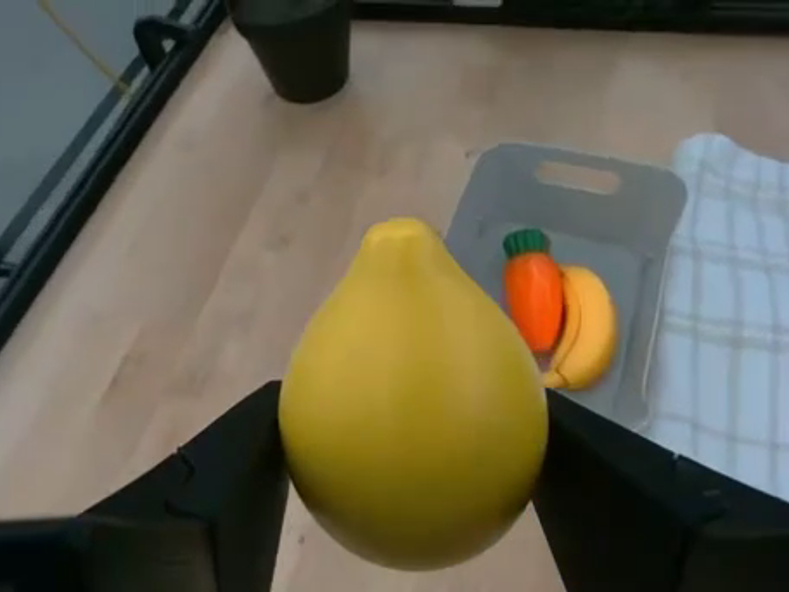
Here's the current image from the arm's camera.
Measure the width of the yellow lemon at [412, 398] from the image. A rough figure will do. 4 centimetres
How far does the yellow lemon at [412, 398] lie from the point of view of this shot? A rough figure will do. 7 centimetres
